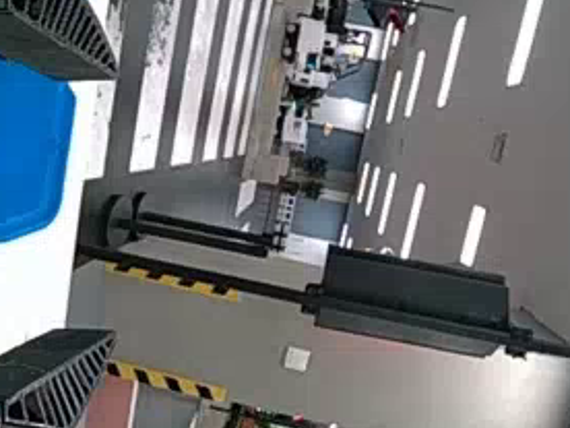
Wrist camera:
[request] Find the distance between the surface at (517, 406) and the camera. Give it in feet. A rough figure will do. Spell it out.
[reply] eight feet
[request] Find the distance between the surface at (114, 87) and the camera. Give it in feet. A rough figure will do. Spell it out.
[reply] seven feet
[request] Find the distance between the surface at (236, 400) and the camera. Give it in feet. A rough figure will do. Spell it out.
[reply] eight feet
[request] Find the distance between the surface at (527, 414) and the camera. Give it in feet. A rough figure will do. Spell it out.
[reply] eight feet
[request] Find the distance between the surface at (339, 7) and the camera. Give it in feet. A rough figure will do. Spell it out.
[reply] thirty feet
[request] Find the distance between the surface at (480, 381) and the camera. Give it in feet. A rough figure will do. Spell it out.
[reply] eight feet
